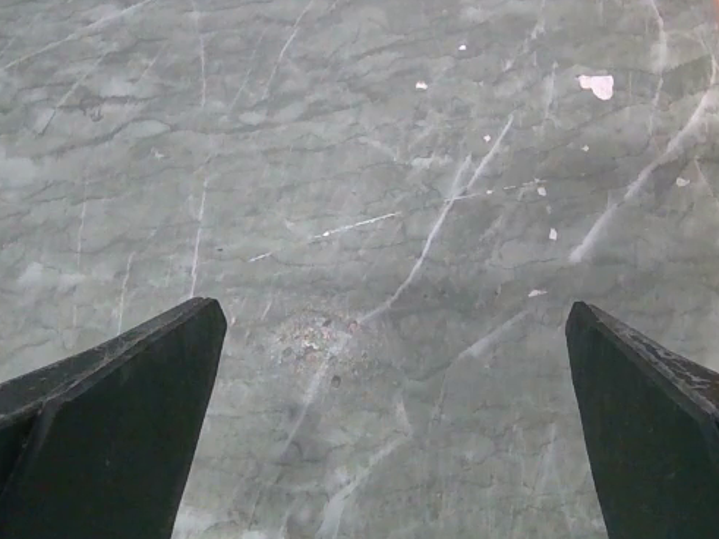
### What is the depth separation between pixel (85, 361) and pixel (306, 164), the farther of the two? Answer in m.
Just about 0.111 m.

### Does the gap between the lens and pixel (511, 15) exceed 0.1 m? (Y/N)
Y

### What's the depth of pixel (504, 290) in this frame? Answer in m.
That's 0.191 m.

### How much farther away does pixel (245, 482) sit than pixel (180, 363)? Answer in m.
Pixel (245, 482) is farther by 0.049 m.

### Pixel (388, 37) is less than 0.3 m from camera, true? (Y/N)
Y

### Estimate how far pixel (245, 482) lies from pixel (511, 15) in the physical scene. Answer in m.
Around 0.187 m.

